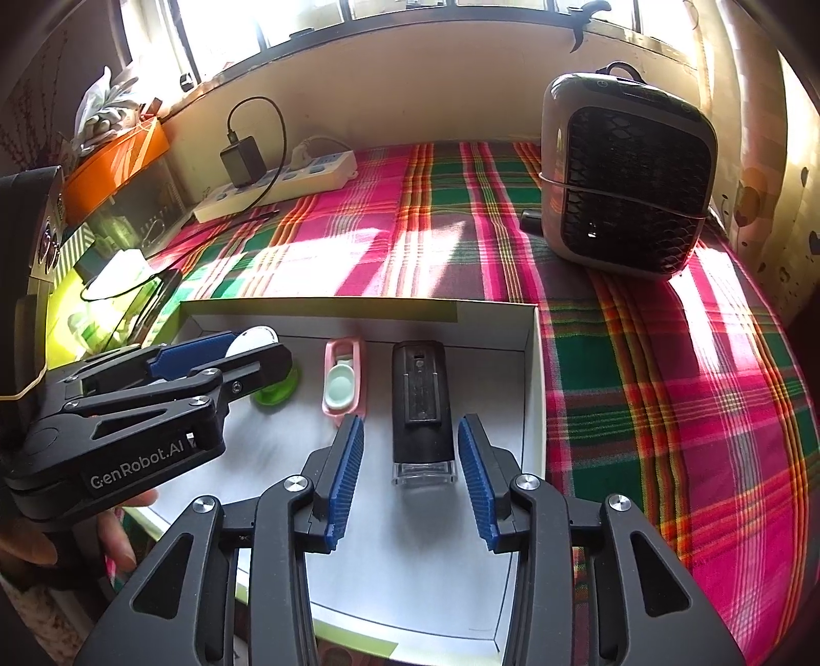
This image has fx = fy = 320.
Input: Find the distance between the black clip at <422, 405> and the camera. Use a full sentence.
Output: The camera sees the black clip at <422, 405> at a depth of 12.8cm.
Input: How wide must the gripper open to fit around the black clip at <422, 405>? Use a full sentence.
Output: The width of the black clip at <422, 405> is 2.5cm.
